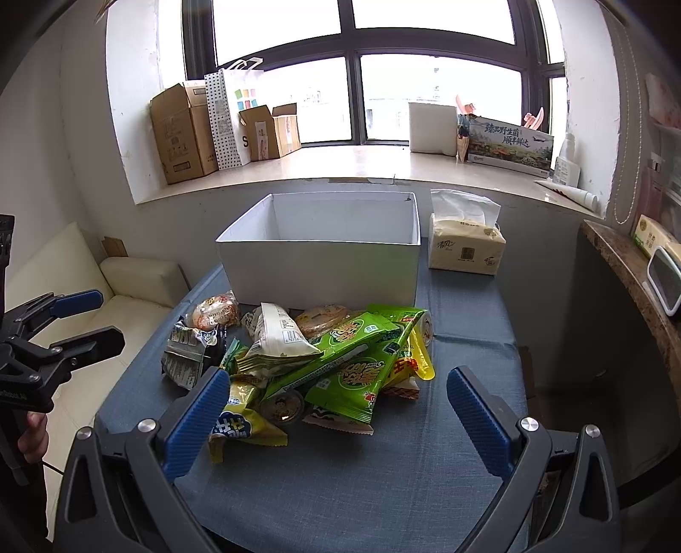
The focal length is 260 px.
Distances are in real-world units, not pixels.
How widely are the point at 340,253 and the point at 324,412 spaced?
0.187m

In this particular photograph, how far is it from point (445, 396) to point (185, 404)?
27.3cm

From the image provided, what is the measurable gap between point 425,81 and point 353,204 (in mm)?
766

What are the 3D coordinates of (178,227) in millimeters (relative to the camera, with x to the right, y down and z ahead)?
(-524, -223, 743)

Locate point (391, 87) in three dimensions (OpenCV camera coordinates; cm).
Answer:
(22.0, -81.6, 77.8)

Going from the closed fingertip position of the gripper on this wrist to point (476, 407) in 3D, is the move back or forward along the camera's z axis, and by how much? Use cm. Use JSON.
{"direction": "back", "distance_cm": 5.0}

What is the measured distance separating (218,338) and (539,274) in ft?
2.295

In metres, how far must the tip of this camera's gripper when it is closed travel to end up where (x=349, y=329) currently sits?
0.146

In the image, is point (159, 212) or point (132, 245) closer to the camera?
point (159, 212)

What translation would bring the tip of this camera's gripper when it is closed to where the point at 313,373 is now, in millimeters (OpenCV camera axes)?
(-21, 37, 105)

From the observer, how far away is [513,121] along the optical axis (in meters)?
0.699

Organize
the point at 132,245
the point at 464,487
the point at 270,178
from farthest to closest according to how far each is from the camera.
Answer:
the point at 132,245, the point at 270,178, the point at 464,487

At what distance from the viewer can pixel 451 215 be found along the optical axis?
0.424 metres

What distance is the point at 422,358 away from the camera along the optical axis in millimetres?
272

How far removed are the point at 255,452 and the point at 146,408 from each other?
0.183 m

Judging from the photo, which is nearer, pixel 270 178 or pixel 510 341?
pixel 510 341

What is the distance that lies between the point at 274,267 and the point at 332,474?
0.273 m

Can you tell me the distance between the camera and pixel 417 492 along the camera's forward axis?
188mm

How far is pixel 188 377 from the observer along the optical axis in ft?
0.918

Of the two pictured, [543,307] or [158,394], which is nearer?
[158,394]

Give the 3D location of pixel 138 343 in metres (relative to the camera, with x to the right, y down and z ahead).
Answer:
(-0.701, 0.174, 0.725)

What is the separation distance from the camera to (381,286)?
34.2cm

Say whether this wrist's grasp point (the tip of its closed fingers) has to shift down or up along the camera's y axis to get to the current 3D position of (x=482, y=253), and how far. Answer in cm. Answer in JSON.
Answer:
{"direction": "up", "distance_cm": 10.8}

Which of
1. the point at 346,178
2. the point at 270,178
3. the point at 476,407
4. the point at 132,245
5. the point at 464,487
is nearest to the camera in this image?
the point at 476,407

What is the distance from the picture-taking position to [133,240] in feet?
2.833

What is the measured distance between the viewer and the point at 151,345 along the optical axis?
0.363 meters

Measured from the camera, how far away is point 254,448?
0.777ft
